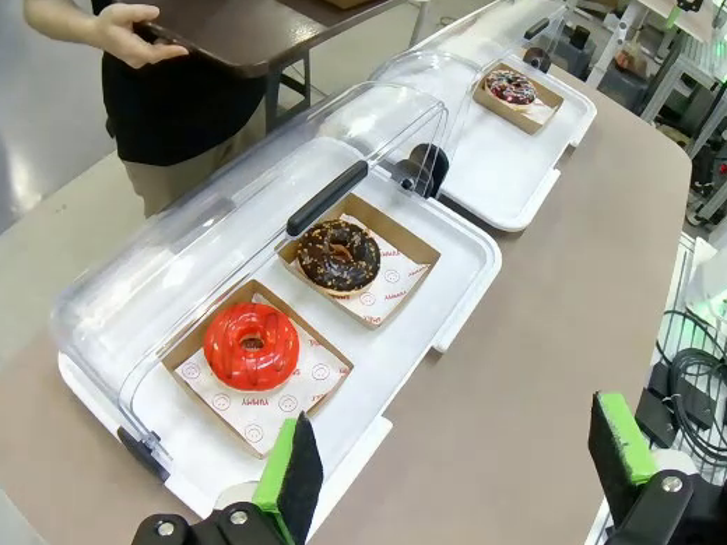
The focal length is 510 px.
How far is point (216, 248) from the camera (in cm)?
55.8
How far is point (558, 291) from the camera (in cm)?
75.6
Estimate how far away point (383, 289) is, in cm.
61.1
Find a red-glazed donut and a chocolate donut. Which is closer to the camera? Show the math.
Red-glazed donut: at (250, 343), depth ≈ 49.8 cm
Chocolate donut: at (339, 253), depth ≈ 59.2 cm
Comparison: 49.8 < 59.2
Closer to the camera: red-glazed donut
